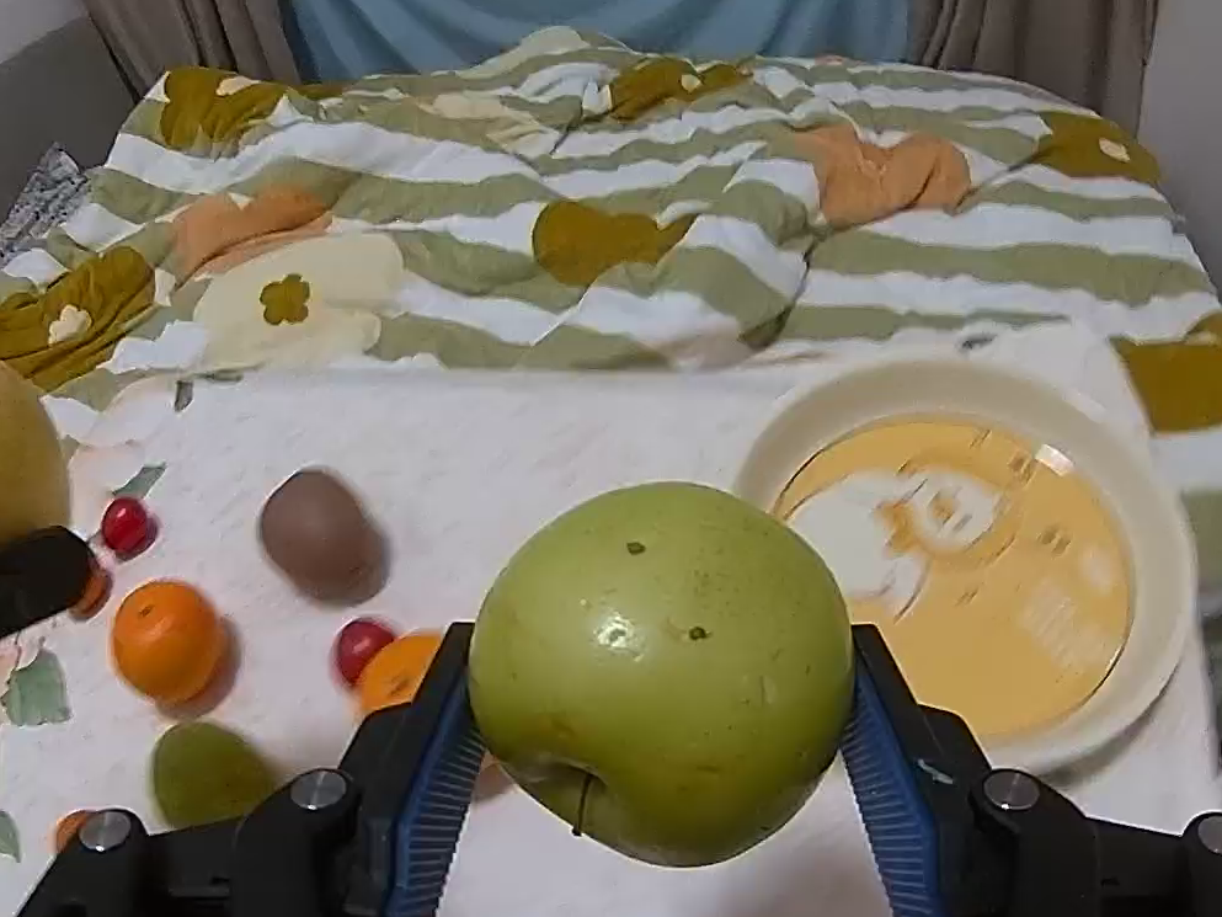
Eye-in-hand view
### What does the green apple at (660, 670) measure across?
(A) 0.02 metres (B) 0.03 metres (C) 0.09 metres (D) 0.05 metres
D

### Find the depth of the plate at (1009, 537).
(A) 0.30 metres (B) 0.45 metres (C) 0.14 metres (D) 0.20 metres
A

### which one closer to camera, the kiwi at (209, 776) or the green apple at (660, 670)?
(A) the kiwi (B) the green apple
B

